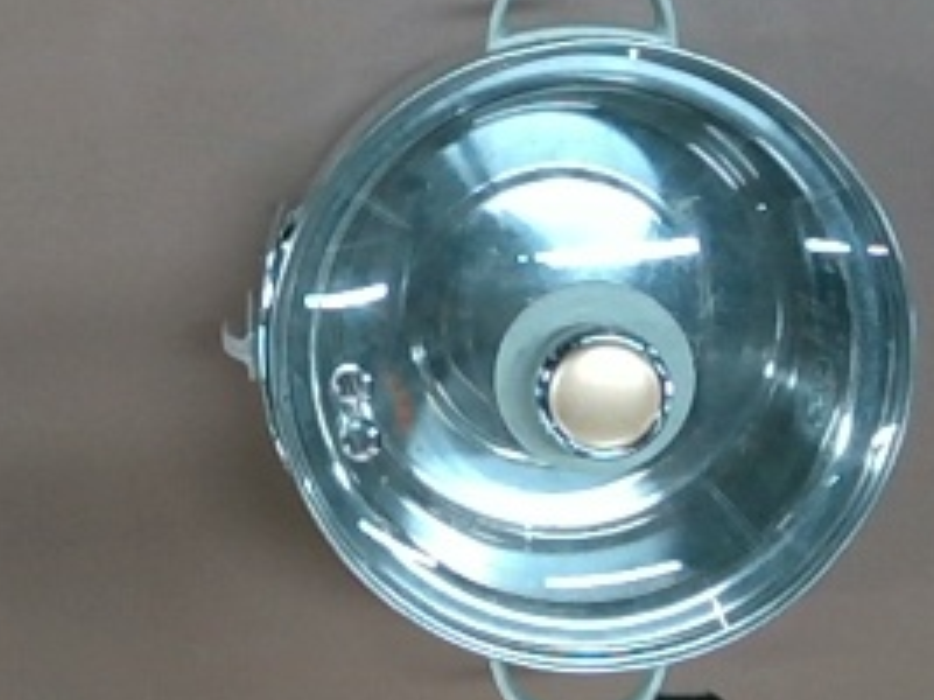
breadth of the pot: 25.1 centimetres
the pot z-depth: 46.6 centimetres
